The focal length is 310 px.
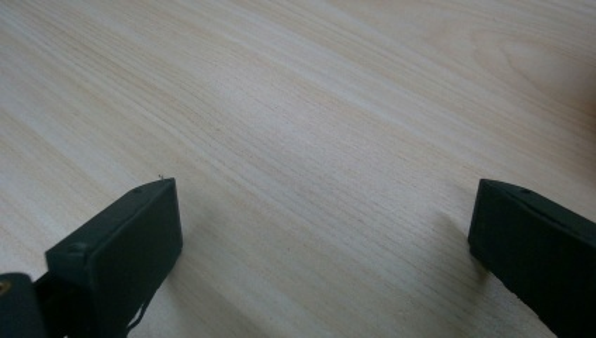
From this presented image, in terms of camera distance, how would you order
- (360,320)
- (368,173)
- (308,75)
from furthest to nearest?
(308,75)
(368,173)
(360,320)

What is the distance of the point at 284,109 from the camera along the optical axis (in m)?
0.123

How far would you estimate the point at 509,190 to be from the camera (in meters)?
0.074

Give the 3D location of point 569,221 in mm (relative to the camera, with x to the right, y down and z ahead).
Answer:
(54, 11, 61)

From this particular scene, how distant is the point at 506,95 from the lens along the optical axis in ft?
0.414

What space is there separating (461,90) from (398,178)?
5.2 cm

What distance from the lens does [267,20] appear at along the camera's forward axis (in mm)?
147

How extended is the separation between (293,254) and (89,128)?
0.307 ft

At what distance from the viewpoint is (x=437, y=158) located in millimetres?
113

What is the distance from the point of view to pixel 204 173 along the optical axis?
110mm

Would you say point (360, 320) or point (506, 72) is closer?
point (360, 320)

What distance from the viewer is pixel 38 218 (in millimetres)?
103

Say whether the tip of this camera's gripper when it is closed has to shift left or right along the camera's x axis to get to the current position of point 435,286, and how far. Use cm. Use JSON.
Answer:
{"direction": "right", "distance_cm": 3.3}

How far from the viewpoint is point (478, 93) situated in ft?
0.415

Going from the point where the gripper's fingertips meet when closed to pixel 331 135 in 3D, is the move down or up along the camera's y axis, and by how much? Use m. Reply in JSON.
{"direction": "up", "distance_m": 0.019}

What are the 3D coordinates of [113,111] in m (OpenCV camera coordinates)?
(-0.075, -0.023, 0.123)

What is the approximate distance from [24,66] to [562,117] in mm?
228

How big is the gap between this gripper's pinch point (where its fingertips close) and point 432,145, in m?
0.045

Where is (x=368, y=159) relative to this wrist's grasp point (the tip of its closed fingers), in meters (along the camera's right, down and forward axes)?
(0.017, -0.010, 0.000)

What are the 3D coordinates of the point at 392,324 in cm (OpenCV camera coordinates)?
(2.8, 4.5, 8.8)

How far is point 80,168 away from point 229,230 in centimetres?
6.2

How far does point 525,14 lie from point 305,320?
0.173 meters

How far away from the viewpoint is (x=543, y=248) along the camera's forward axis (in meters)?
0.063

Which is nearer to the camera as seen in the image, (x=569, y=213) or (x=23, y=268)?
(x=569, y=213)

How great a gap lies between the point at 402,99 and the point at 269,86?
0.182 ft

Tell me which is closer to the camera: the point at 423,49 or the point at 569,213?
the point at 569,213

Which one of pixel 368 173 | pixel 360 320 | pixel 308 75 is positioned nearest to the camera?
pixel 360 320
